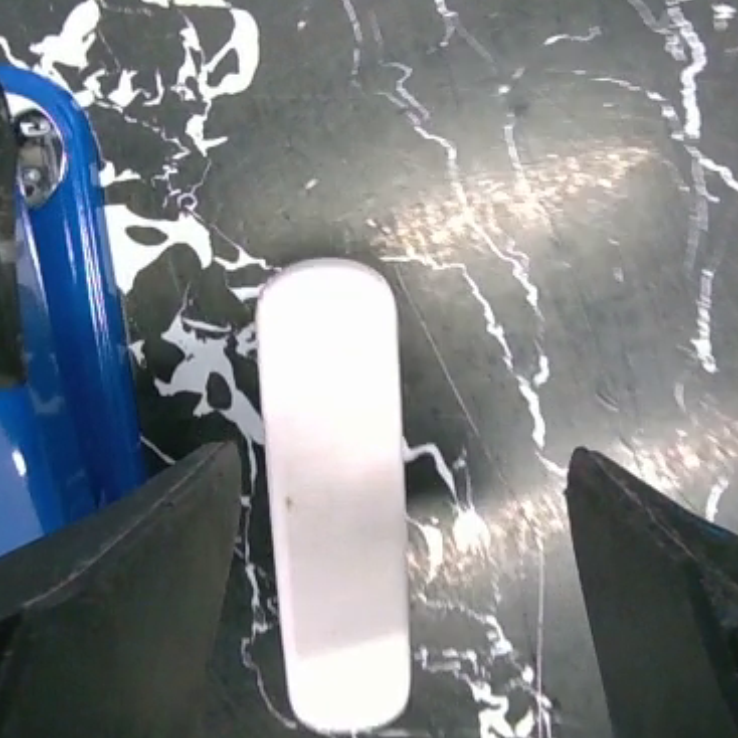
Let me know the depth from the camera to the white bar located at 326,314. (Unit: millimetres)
Approximately 153 mm.

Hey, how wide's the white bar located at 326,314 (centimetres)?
Approximately 2.7 cm.

